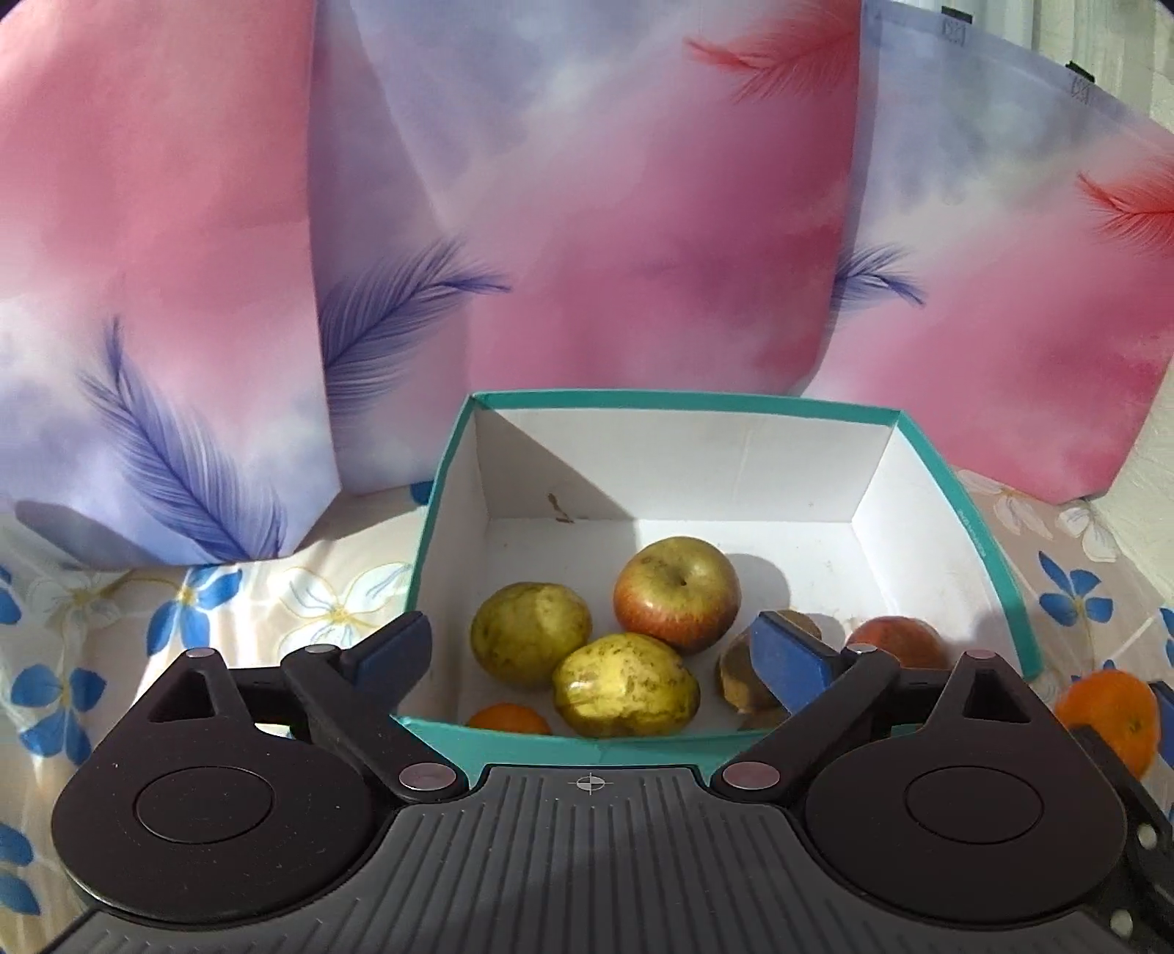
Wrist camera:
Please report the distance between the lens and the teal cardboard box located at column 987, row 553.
That's 233 millimetres.
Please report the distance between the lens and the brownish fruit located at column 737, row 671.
That's 261 millimetres.
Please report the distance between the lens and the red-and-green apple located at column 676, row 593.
That's 274 millimetres.
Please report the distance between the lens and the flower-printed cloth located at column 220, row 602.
That's 318 millimetres.
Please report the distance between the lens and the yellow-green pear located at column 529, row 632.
That's 256 millimetres.
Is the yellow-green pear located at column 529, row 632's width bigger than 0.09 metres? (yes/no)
no
